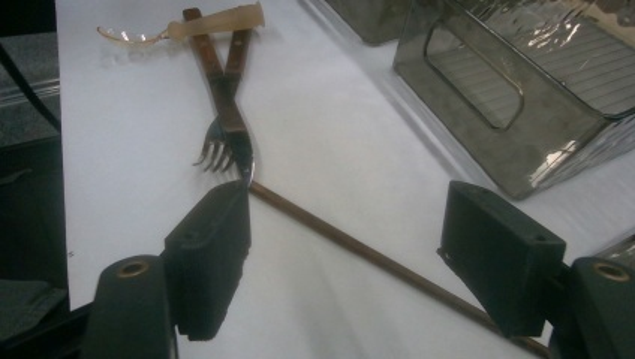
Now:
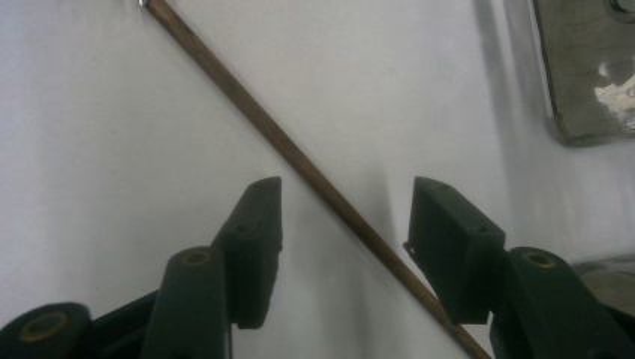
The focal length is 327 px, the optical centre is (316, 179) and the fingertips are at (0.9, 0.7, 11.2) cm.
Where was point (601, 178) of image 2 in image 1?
[546, 214]
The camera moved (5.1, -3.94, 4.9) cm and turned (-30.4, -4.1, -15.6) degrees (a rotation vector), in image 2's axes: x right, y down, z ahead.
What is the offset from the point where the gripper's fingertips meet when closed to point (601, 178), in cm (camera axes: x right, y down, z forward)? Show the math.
Match in image 1: (546, 214)
Lens distortion: small
Corrected for the turn = (546, 214) rotated by (30.4, 4.1, 15.6) degrees = (597, 105)
Parallax in y = 105 - 178 = -73 px
Pixels from centre = 105 - 179 = -74 px
Depth = (focal length · move down - pixels from centre · move ahead) / parallax = (327 · (-3.94) - (-74) · 4.9) / (-73) = (-1288.38 - (-362.6)) / (-73) = -925.78 / (-73) = 12.7 cm
Right of the camera = (x - centre x) · depth / focal length = (601 - 316) · 12.7 / 327 = 11.1 cm
Down from the camera = (y - centre y) · depth / focal length = (178 - 179) · 12.7 / 327 = 0.0 cm
Offset = (right, down, depth) - fingertips = (11.1, 0.0, 12.7) - (0.9, 0.7, 11.2) = (10.2, -0.7, 1.5) cm
Is that point where the fingertips would close? no
